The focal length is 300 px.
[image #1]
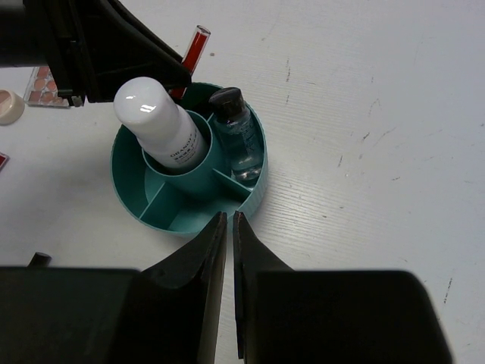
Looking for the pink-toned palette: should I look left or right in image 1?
left

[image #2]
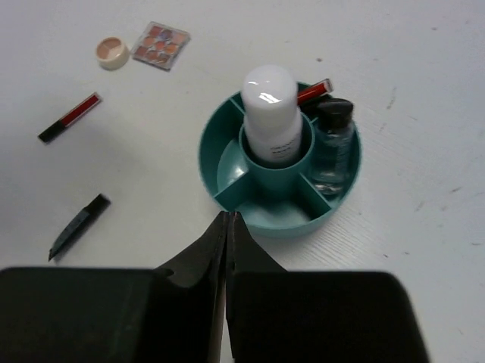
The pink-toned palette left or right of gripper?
left

